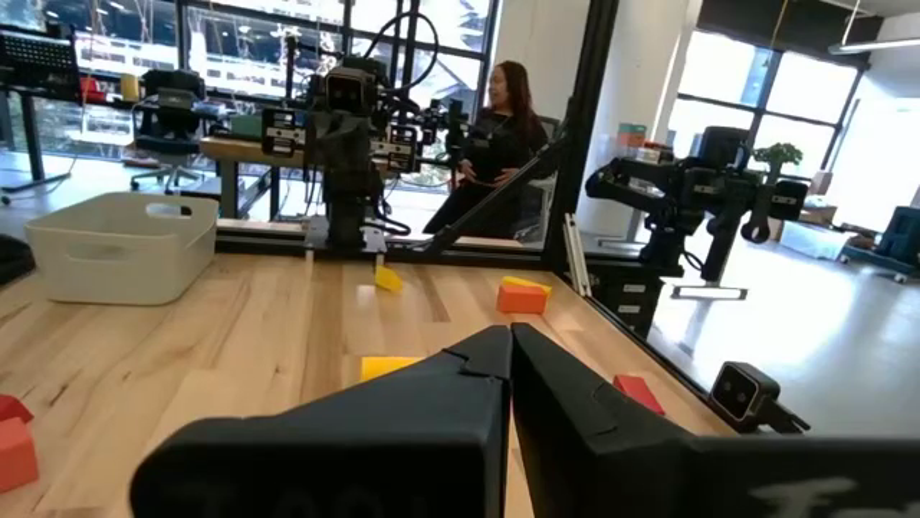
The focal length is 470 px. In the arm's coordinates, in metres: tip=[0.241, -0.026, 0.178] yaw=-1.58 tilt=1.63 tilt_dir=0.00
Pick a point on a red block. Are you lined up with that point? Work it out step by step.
Red block: at (15, 409)
Spot straight below the gripper: below the picture
Gap right in the picture ≈ -0.293 m
Gap up in the picture ≈ 0.170 m
Picture right, in the arm's axes = (cos(yaw), sin(yaw)) = (cos(-1.58), sin(-1.58)) = (-0.009, -1.000)
Picture up, in the arm's axes = (-sin(yaw), cos(yaw)) = (1.000, -0.009)
Move = gap right × picture right + gap up × picture up = -0.293 × (-0.009, -1.000) + 0.170 × (1.000, -0.009) = (0.173, 0.291) m
Target = tip + move = (0.241, -0.026) + (0.173, 0.291) = (0.414, 0.265) m
Distance to move = √(0.173² + 0.291²) = 0.339 m
Lined up (within 0.02 m)? 0.339 ≥ 0.02, so no
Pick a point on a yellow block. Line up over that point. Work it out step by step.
Yellow block: at (381, 361)
Spot straight below the gripper: below the picture
Gap right in the picture ≈ -0.065 m
Gap up in the picture ≈ 0.283 m
Picture right, in the arm's axes = (cos(yaw), sin(yaw)) = (cos(-1.58), sin(-1.58)) = (-0.009, -1.000)
Picture up, in the arm's axes = (-sin(yaw), cos(yaw)) = (1.000, -0.009)
Move = gap right × picture right + gap up × picture up = -0.065 × (-0.009, -1.000) + 0.283 × (1.000, -0.009) = (0.284, 0.062) m
Target = tip + move = (0.241, -0.026) + (0.284, 0.062) = (0.525, 0.036) m
Distance to move = √(0.284² + 0.062²) = 0.291 m
Lined up before moving (within 0.02 m)? 0.291 ≥ 0.02, so no
